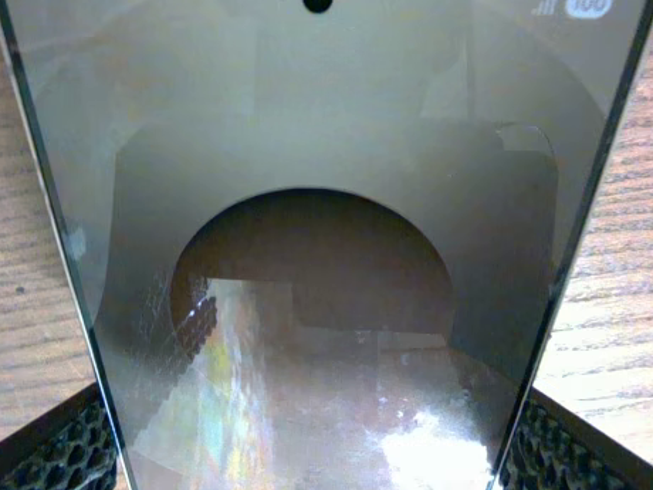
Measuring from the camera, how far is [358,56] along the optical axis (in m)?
0.081

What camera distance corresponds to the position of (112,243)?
95mm

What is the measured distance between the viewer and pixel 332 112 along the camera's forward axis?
8.4 cm

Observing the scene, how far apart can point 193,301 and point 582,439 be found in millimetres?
76

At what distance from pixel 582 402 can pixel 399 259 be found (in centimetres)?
8.1

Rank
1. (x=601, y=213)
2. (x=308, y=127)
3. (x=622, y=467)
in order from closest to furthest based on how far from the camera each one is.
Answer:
(x=622, y=467), (x=308, y=127), (x=601, y=213)

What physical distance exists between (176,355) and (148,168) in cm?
4.3

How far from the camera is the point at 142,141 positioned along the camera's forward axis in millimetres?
87

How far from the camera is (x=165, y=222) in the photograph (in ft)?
0.306

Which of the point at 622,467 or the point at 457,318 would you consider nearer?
the point at 622,467

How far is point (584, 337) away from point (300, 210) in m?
0.085

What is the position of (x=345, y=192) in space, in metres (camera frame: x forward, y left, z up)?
(0.091, -0.004, 0.010)

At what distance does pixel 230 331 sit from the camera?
10.1cm

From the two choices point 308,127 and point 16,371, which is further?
point 16,371

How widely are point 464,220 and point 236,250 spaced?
0.047 m

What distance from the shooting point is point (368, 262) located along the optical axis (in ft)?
0.315

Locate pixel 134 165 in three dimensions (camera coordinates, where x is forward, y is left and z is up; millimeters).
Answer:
(89, 38, 16)

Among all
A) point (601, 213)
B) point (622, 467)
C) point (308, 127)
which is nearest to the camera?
point (622, 467)

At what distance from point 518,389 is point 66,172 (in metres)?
0.106

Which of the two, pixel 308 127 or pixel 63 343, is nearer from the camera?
pixel 308 127

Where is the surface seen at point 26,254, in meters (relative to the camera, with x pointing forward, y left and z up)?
(0.104, 0.070, -0.002)

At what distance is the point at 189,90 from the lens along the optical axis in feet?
0.271

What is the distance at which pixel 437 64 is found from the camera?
0.268 ft
